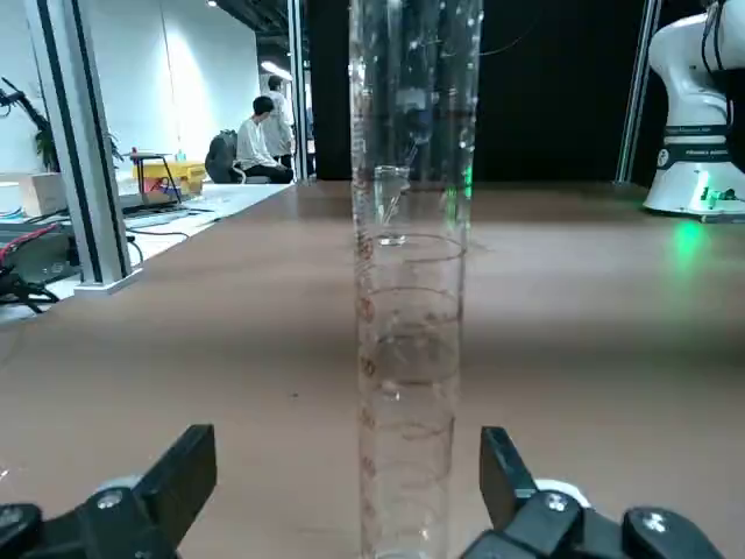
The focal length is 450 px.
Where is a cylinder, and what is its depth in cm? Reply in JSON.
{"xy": [412, 47], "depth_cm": 10.0}
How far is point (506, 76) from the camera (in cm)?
154.7
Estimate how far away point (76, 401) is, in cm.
31.4
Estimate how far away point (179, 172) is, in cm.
121.0
